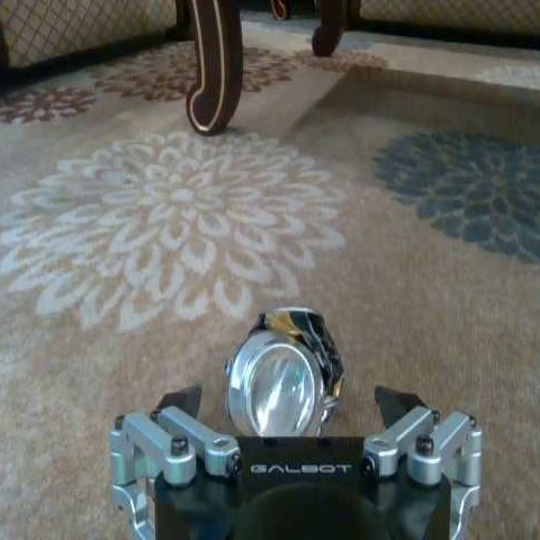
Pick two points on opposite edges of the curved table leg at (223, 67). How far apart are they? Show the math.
True size ~ 7.9 cm
Opposite edges: (197, 66), (242, 68)
Apparent size = sqrt((242 - 197)**2 + (68 - 66)**2) = 45 px
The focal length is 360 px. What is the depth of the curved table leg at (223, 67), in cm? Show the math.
Distance from the camera = focal length * true size / apparent size = 360 * 7.9 / 45 = 63.2 cm
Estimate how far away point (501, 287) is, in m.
0.377
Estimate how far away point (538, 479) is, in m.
0.239
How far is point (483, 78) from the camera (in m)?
1.029
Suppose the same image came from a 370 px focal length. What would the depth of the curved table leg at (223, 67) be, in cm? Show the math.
Distance from the camera = focal length * true size / apparent size = 370 * 7.9 / 45 = 65.0 cm
